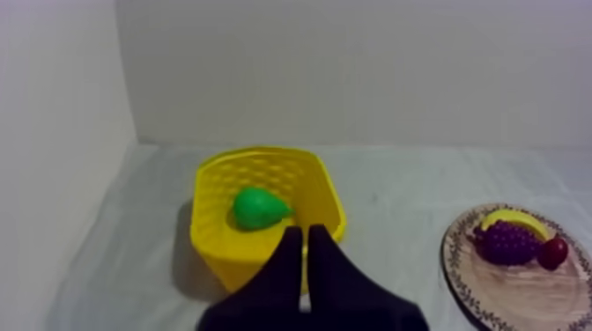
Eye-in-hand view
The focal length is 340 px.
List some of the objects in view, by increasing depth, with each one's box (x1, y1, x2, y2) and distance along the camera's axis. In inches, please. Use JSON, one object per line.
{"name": "round patterned plate", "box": [441, 203, 592, 331], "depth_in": 16.3}
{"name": "red toy fruit", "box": [537, 236, 568, 271], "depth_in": 17.4}
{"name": "purple toy grapes", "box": [474, 220, 542, 266], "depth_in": 18.3}
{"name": "yellow toy banana", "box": [480, 209, 551, 242], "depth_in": 20.7}
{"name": "green toy pear", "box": [233, 188, 292, 231], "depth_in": 20.9}
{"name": "yellow plastic basket", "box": [190, 147, 346, 292], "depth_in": 22.4}

